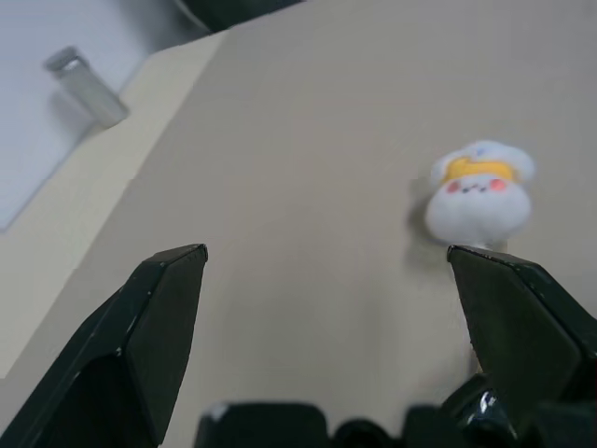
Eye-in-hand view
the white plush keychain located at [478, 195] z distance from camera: 0.188 meters.
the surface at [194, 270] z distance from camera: 0.094 meters.
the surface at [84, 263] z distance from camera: 0.390 meters.
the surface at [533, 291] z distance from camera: 0.070 meters.
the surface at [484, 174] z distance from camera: 0.195 meters.
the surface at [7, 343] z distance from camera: 0.362 meters.
